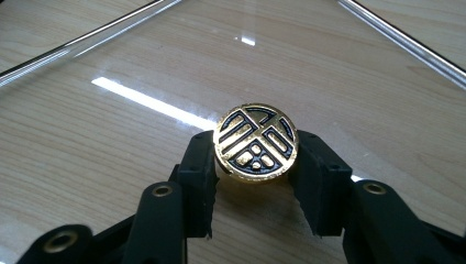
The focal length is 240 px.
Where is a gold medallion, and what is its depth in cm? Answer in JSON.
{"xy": [256, 140], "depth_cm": 8.7}
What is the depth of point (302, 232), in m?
0.10
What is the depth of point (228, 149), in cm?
8.6
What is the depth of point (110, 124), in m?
0.13
